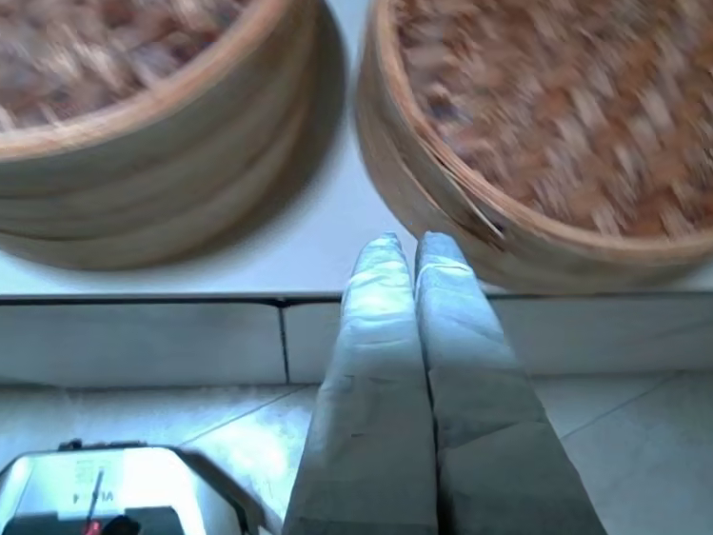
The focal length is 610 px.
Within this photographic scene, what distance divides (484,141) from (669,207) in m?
0.100

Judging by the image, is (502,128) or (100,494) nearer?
(502,128)

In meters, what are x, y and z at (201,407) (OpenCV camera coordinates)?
(-0.291, 0.263, 1.155)

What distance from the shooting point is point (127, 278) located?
1.262 feet

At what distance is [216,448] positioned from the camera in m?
1.148

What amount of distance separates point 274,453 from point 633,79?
3.227 ft

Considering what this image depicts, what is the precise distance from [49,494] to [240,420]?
1.118 ft

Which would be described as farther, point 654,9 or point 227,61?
point 654,9

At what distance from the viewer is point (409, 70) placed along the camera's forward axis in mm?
317

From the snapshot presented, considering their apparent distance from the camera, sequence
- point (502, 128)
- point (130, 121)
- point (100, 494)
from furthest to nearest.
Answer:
point (100, 494) > point (502, 128) > point (130, 121)

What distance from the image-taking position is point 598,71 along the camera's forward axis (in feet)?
1.080

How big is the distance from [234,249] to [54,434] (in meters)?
0.942

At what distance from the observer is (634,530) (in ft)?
4.086

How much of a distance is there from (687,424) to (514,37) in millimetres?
1220

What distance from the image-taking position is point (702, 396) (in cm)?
129.2

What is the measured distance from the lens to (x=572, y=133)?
0.322 meters

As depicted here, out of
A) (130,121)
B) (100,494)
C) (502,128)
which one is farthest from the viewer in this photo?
(100,494)

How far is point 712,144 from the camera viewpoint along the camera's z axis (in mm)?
325

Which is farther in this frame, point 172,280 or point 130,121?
point 172,280

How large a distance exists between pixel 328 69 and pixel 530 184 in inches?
6.76

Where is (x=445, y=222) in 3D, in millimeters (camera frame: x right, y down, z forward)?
(50, -25, 351)

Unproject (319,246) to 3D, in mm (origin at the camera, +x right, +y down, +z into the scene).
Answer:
(-24, -13, 393)

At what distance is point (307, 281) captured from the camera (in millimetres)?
389
